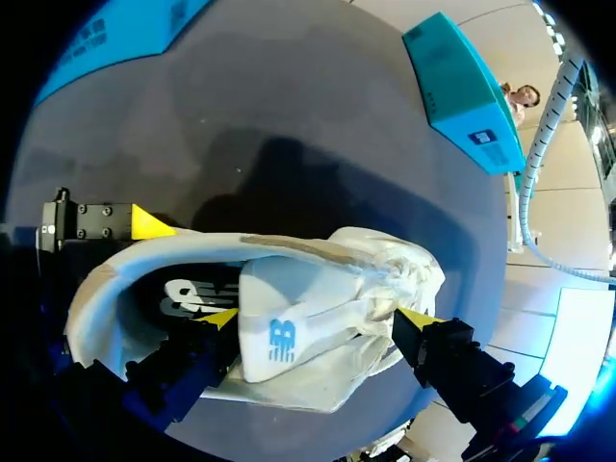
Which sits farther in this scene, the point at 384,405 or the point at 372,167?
the point at 384,405

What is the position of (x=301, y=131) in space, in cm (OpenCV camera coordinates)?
(-1.9, -10.2, 17.8)

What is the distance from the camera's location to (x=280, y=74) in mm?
164

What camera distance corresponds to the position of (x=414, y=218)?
9.91 inches

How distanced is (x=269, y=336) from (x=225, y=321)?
0.075ft

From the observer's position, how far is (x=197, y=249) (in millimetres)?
74

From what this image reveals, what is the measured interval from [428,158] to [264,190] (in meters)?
0.258

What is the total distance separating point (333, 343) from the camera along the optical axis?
3.90 inches

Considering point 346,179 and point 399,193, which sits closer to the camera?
point 346,179

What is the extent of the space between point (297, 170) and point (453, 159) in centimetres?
33.0

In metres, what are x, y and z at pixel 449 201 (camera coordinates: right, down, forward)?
(0.225, -0.062, 0.301)

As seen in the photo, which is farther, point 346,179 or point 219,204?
point 346,179

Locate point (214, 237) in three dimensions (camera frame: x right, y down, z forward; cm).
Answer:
(-4.3, 0.0, 7.3)

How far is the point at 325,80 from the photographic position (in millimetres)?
188

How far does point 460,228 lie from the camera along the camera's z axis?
32.3cm

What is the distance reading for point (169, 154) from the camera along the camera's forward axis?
12.4 cm

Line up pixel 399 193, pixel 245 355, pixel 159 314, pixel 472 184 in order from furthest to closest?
pixel 472 184
pixel 399 193
pixel 159 314
pixel 245 355

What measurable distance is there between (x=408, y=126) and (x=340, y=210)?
0.613 feet

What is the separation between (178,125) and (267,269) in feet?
0.510

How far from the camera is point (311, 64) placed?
179 millimetres

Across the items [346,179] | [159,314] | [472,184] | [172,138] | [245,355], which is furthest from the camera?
[472,184]

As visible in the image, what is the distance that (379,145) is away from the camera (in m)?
0.223

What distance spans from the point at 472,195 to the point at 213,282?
0.488 m
